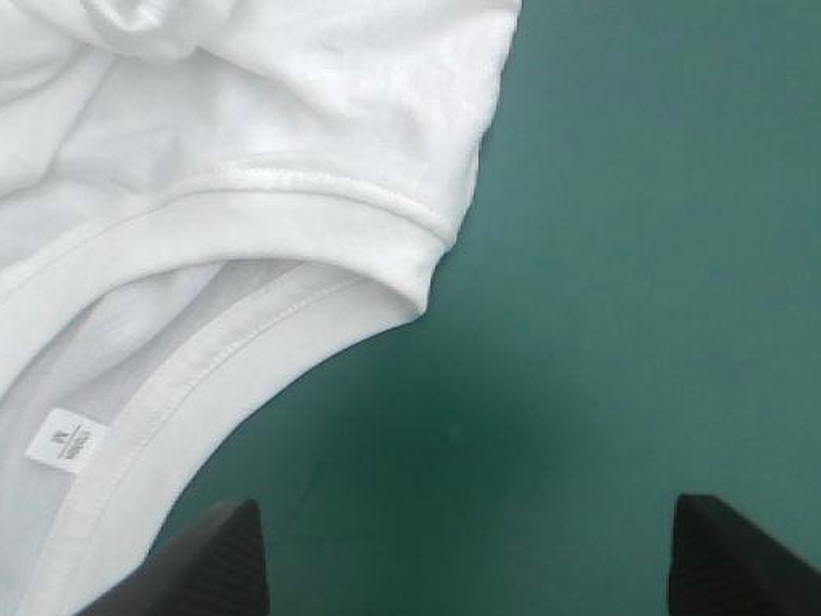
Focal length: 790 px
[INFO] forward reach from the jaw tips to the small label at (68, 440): 9.6 cm
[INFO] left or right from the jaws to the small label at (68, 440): left
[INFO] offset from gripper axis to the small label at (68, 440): left: 10.9 cm, down: 3.0 cm
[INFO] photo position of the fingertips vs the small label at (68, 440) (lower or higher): lower
